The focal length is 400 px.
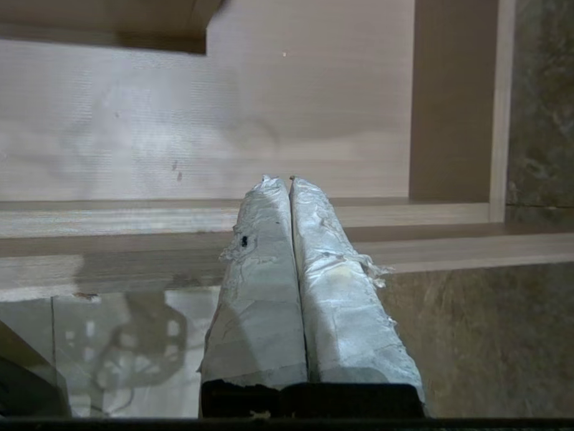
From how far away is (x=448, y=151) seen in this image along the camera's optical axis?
43.1 cm

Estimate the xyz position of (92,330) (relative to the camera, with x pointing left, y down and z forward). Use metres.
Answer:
(0.304, 0.181, 0.602)

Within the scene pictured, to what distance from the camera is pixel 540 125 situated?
1.531 ft

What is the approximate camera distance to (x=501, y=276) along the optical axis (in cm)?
52.1

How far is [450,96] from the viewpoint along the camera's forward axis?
0.425 metres

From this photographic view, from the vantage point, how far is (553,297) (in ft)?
1.495

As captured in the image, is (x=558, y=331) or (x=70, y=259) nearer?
(x=70, y=259)

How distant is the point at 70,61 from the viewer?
0.352 meters

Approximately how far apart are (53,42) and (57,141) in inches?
3.51

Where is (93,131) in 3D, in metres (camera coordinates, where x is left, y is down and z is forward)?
(0.183, -0.080, 0.364)

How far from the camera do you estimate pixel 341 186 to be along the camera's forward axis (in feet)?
1.502

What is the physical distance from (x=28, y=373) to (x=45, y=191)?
11.84 inches

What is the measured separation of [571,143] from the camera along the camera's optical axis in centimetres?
43.5

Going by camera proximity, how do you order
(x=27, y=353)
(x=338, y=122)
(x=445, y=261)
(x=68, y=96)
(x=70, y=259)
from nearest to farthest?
(x=70, y=259) → (x=445, y=261) → (x=68, y=96) → (x=338, y=122) → (x=27, y=353)

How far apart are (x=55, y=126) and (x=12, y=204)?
0.264 feet

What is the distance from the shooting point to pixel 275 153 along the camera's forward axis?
42.9cm

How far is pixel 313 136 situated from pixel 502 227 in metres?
0.201

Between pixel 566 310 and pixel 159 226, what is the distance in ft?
1.398

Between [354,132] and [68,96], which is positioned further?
[354,132]

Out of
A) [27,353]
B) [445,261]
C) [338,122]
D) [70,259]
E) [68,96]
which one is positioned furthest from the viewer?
[27,353]

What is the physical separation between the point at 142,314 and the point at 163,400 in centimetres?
15.4

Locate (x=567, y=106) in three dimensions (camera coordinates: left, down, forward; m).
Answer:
(-0.290, -0.113, 0.438)
